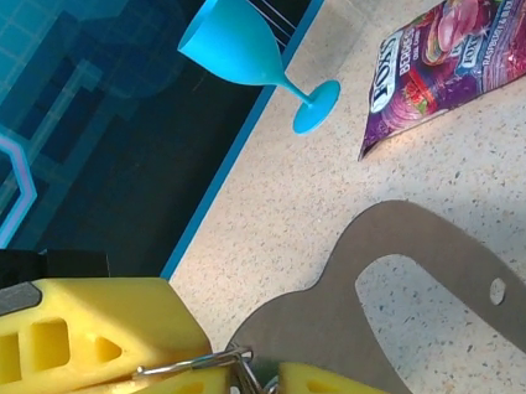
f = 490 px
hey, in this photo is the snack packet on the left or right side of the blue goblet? Right.
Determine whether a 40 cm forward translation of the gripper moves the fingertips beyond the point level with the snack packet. Yes.
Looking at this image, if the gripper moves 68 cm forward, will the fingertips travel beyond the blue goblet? Yes.
